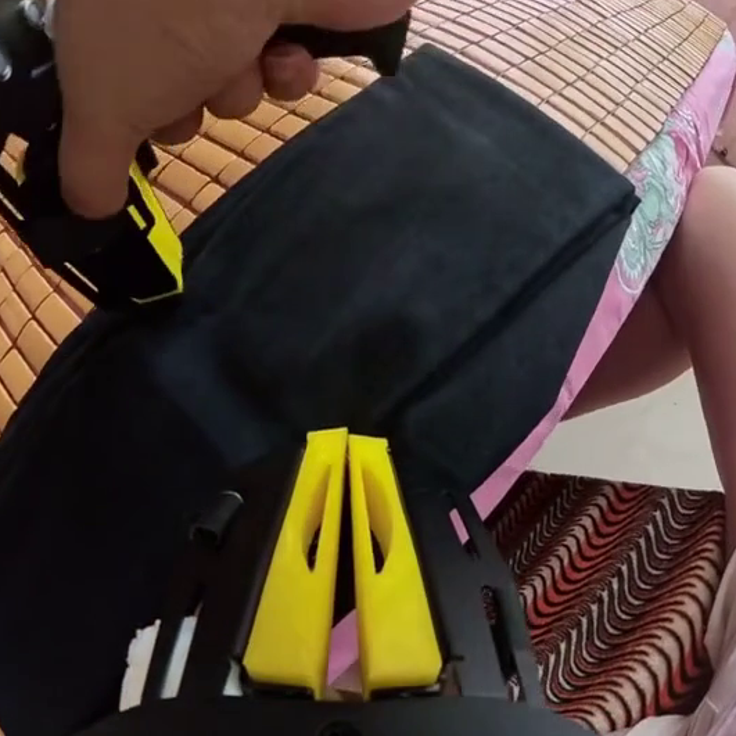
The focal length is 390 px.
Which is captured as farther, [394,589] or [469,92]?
[469,92]

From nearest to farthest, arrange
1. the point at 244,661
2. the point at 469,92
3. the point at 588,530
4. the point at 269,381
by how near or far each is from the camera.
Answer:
the point at 244,661 < the point at 269,381 < the point at 469,92 < the point at 588,530

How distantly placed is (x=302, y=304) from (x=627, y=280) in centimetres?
22.6

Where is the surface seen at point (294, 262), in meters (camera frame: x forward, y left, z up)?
(0.189, 0.036, 0.052)

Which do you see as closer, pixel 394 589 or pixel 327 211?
pixel 394 589

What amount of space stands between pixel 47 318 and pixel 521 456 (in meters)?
0.31

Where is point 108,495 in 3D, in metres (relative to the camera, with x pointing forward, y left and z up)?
(0.162, 0.131, -0.060)

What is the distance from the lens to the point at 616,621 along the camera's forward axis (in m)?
0.22

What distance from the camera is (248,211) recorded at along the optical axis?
0.20 metres

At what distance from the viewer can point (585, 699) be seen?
0.608ft

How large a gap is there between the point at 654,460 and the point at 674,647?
0.75 metres

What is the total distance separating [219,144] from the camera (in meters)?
0.24

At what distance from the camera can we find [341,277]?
186 millimetres

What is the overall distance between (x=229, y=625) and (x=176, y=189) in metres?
0.26

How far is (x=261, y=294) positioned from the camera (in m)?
0.19

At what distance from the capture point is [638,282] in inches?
9.90

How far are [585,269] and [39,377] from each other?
0.32 meters

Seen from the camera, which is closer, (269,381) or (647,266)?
(269,381)

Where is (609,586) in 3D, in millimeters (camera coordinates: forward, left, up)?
(255, -206, -174)

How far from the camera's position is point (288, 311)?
18.3cm

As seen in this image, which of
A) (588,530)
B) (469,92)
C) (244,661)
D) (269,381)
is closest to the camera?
(244,661)

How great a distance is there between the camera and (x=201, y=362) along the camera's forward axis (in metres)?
0.18

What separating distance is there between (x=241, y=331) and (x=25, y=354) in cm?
16.4
